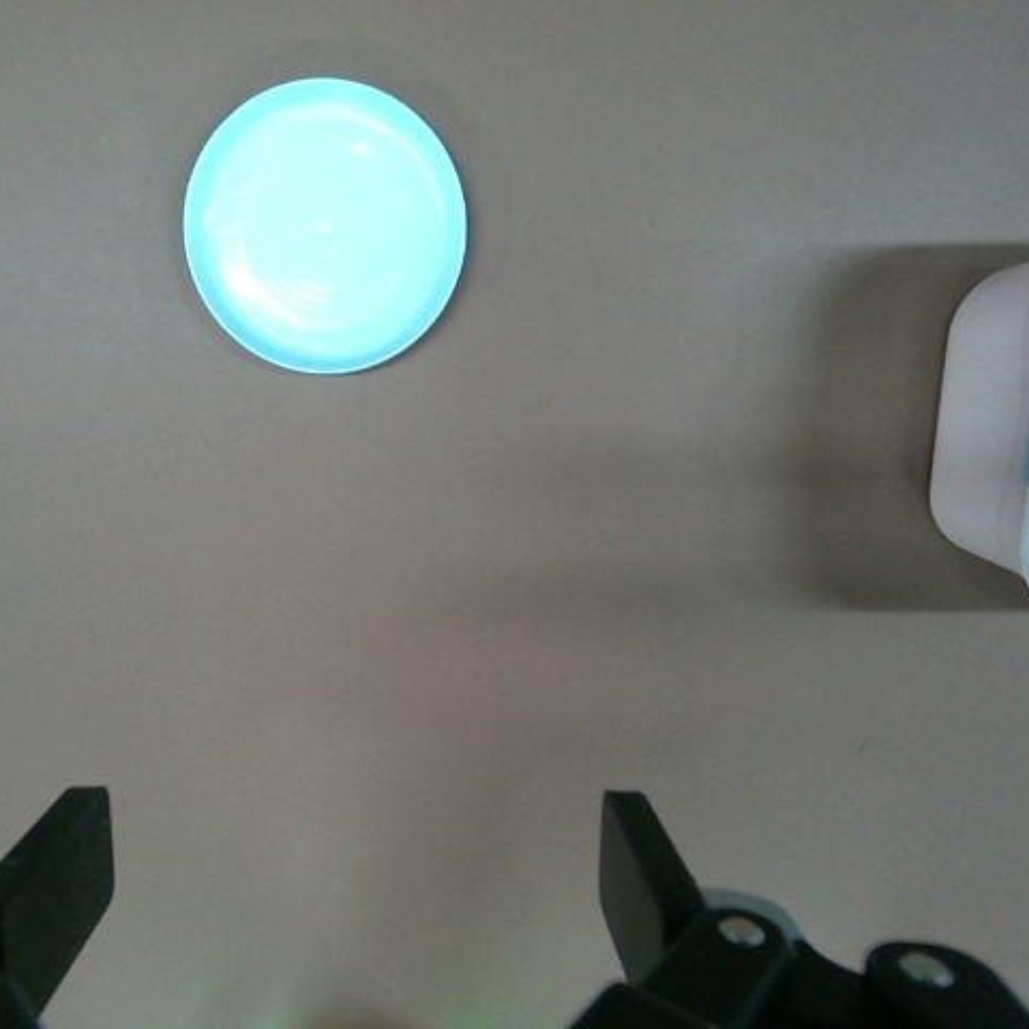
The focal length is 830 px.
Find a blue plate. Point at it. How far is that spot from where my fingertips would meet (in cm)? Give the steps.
Where the fingertips would meet: at (355, 837), depth ≈ 16.4 cm
Blue plate: at (326, 213), depth ≈ 55.4 cm
Ahead = object depth − fingertip depth = 55.4 − 16.4 = 39.0 cm
Right of the fingertips ≈ -4.4 cm
Down from the fingertips ≈ -27.0 cm
Total distance = √(ahead² + right² + down²) = √(39.0² + (-4.4)² + (-27.0)²) = 47.6 cm
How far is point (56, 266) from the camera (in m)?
0.566
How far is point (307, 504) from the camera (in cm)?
59.7
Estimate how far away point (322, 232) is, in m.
0.556
